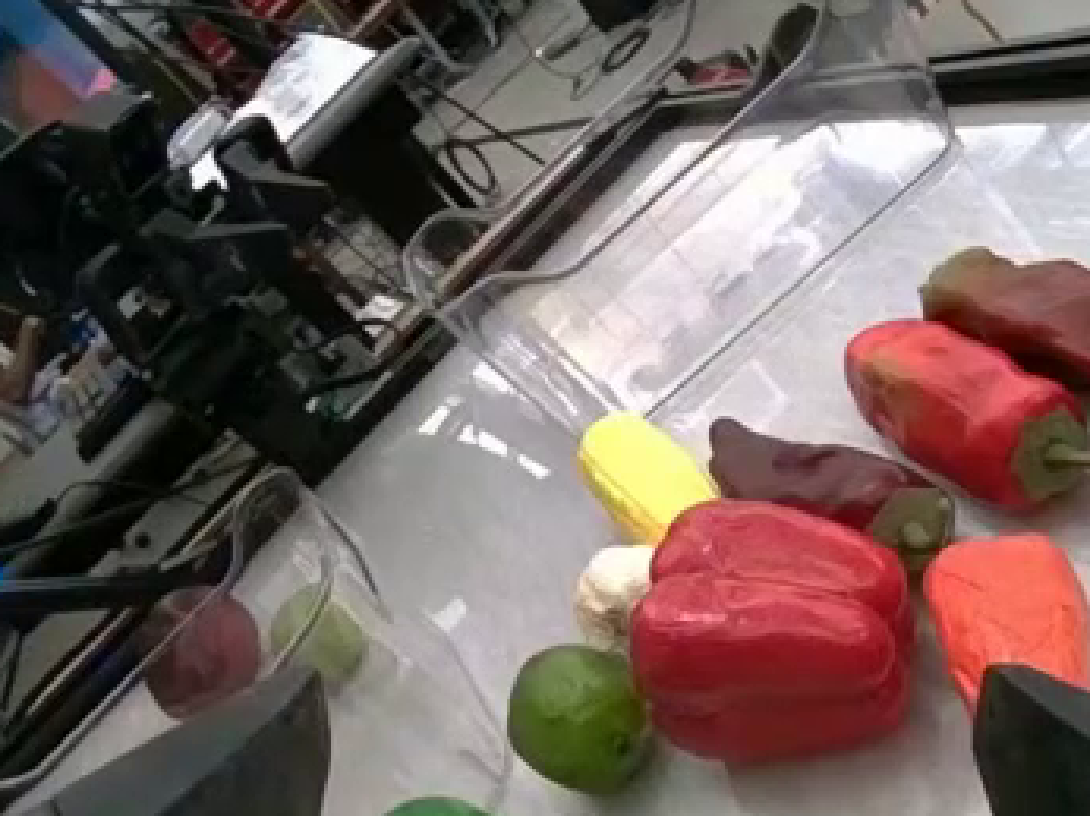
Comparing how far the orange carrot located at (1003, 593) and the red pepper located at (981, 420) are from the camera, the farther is the red pepper.
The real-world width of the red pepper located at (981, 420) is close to 3.8 centimeters.
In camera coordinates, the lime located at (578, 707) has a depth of 32.4 centimeters.
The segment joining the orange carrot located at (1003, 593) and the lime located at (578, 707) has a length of 13.2 centimeters.
